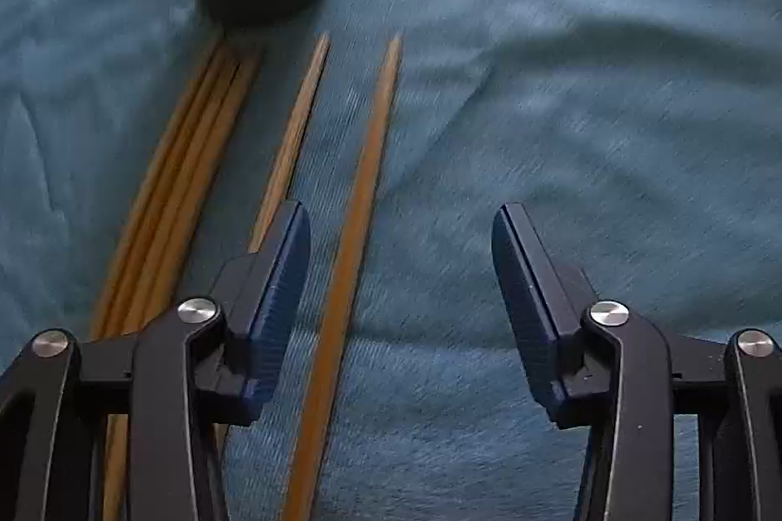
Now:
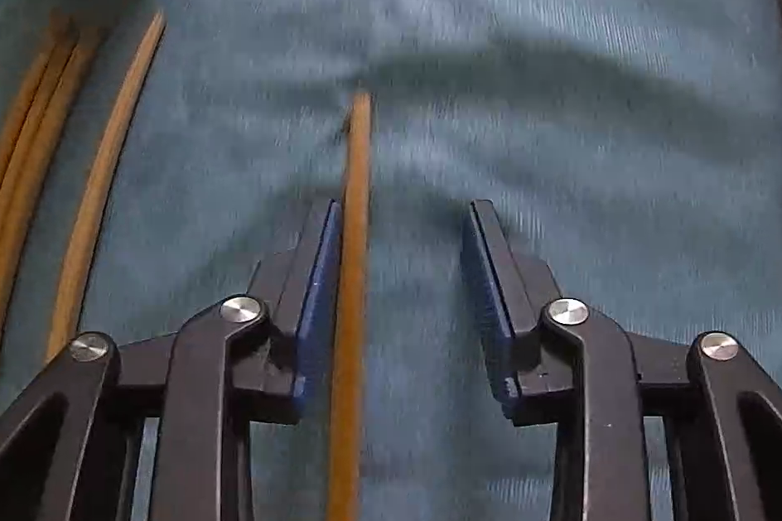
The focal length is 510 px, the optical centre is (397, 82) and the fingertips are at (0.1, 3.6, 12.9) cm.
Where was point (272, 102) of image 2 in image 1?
[424, 82]
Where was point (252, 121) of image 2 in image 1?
[410, 96]
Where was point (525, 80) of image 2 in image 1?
[603, 49]
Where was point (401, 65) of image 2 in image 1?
[512, 49]
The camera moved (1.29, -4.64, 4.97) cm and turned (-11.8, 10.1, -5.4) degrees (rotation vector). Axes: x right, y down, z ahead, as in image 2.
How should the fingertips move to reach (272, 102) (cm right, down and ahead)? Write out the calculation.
In image 1: (424, 82)
Lens distortion: small
With the camera's turn undone = (424, 82) rotated by (11.8, -10.1, 5.4) degrees = (338, -27)
Shift in y = -27 − 102 = -129 px
Pixels from centre = -27 − 82 = -109 px
Depth = (focal length × move down − pixels from centre × move ahead) / shift = (510 × (-4.64) − (-109) × 4.97) / (-129) = (-2366.4 − (-541.73)) / (-129) = -1824.67 / (-129) = 14.1 cm
Right of the camera = (x − centre x) × depth / focal length = (272 − 397) × 14.1 / 510 = -3.5 cm
Down from the camera = (y − centre y) × depth / focal length = (102 − 82) × 14.1 / 510 = 0.6 cm
From the fingertips = (right, down, depth) − fingertips = (-3.5, 0.6, 14.1) − (0.1, 3.6, 12.9) = (-3.6, -3.0, 1.2) cm
Would the fingertips close on that exact spot? no
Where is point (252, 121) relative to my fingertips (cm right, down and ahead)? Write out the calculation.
In image 1: (410, 96)
Lens distortion: small
With the camera's turn undone = (410, 96) rotated by (11.8, -10.1, 5.4) degrees = (322, -14)
Shift in y = -14 − 121 = -135 px
Pixels from centre = -14 − 82 = -96 px
Depth = (focal length × move down − pixels from centre × move ahead) / shift = (510 × (-4.64) − (-96) × 4.97) / (-135) = (-2366.4 − (-477.12)) / (-135) = -1889.28 / (-135) = 14.0 cm
Right of the camera = (x − centre x) × depth / focal length = (252 − 397) × 14.0 / 510 = -4.0 cm
Down from the camera = (y − centre y) × depth / focal length = (121 − 82) × 14.0 / 510 = 1.1 cm
From the fingertips = (right, down, depth) − fingertips = (-4.0, 1.1, 14.0) − (0.1, 3.6, 12.9) = (-4.1, -2.5, 1.1) cm
Would the fingertips close on that exact spot? no
